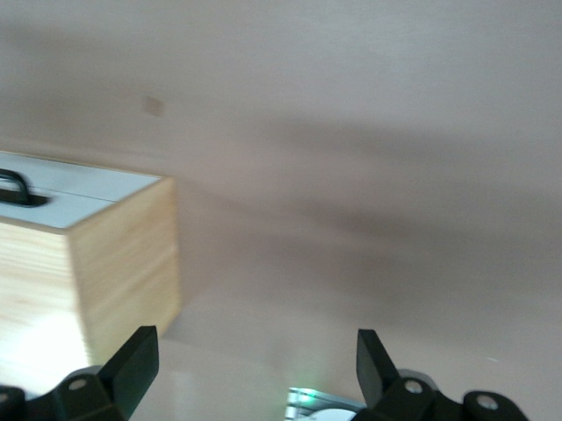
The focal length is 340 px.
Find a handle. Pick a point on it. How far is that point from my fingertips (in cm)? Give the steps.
Where the fingertips would meet: pixel (260, 335), depth ≈ 16.4 cm
Handle: pixel (22, 195), depth ≈ 38.1 cm
Ahead = object depth - fingertip depth = 38.1 - 16.4 = 21.7 cm
Right of the fingertips ≈ -28.4 cm
Down from the fingertips ≈ -7.9 cm
Total distance = √(ahead² + right² + down²) = √(21.7² + (-28.4)² + (-7.9)²) = 36.6 cm
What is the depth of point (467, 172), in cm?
41.1
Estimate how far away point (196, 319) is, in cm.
61.9
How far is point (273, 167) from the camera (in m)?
0.469
